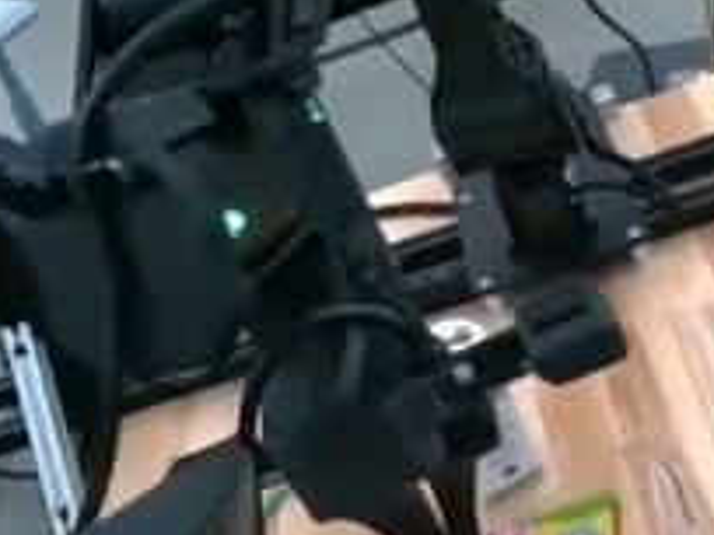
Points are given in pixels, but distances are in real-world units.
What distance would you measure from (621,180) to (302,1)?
0.470 meters

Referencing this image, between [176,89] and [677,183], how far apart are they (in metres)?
0.535

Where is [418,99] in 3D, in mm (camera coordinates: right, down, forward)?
(151, -405, 2781)

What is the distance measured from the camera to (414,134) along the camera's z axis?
2651mm

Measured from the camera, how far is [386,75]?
293.6 centimetres

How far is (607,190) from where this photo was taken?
78.1cm

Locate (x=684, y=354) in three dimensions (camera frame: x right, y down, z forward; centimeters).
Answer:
(20.2, 5.4, 69.3)

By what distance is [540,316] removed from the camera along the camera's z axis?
39.6 cm

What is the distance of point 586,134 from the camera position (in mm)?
830

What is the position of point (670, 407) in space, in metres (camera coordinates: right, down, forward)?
(0.186, 0.083, 0.665)

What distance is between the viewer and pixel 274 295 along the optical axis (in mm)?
362

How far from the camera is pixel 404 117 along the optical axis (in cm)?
274.2

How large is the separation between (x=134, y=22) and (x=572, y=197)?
0.463 m

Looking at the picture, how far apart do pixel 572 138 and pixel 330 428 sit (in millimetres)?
445

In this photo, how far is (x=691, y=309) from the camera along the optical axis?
28.35 inches

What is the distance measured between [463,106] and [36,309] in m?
0.331

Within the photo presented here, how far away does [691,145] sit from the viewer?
2.704 ft

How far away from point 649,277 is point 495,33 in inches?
7.91
